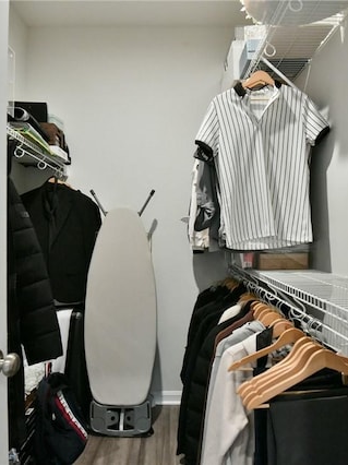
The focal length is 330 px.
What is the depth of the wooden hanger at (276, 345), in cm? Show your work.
Edges: (231, 371), (293, 325)
True span ~ 20.2 cm
Span in pixels = sqrt((293 - 231)**2 + (371 - 325)**2) = 77 px
Distance from the camera = focal length * true span / span in pixels = 330 * 20.2 / 77 = 86.6 cm
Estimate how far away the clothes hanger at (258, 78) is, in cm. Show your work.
Edges: (241, 84), (273, 80)
True span ~ 14.9 cm
Span in pixels = sqrt((273 - 241)**2 + (84 - 80)**2) = 32 px
Distance from the camera = focal length * true span / span in pixels = 330 * 14.9 / 32 = 153.7 cm
